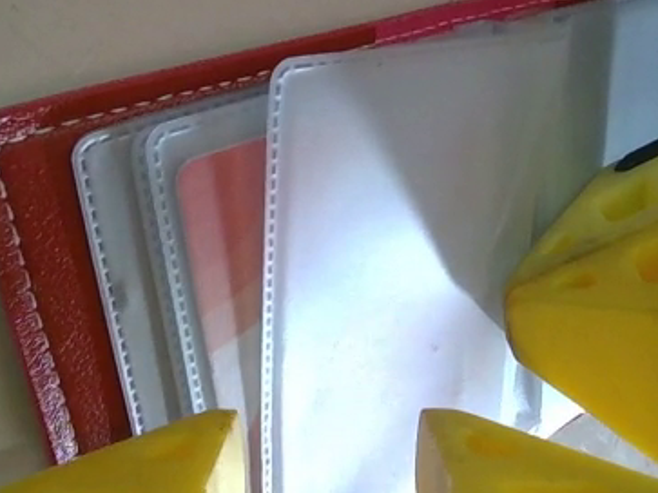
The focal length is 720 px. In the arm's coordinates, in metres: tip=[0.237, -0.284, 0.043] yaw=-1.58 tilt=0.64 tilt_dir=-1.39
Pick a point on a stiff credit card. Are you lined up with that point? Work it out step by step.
Stiff credit card: pixel (223, 238)
Going straight down, the gripper lands at: (253, 376)
Error right in the image ≈ -0.003 m
Error up in the image ≈ 0.024 m
Image right, in the arm's axes = (cos(yaw), sin(yaw)) = (cos(-1.58), sin(-1.58)) = (-0.009, -1.000)
Image up, in the arm's axes = (-sin(yaw), cos(yaw)) = (1.000, -0.009)
Move = error right * image right + error up * image up = -0.003 * (-0.009, -1.000) + 0.024 * (1.000, -0.009) = (0.024, 0.003) m
Goal = tip + move = (0.237, -0.284) + (0.024, 0.003) = (0.261, -0.281) m
Length of the move = sqrt(0.024^2 + 0.003^2) = 0.024 m
Lined up (within 0.02 m)? 0.024 >= 0.02, so no
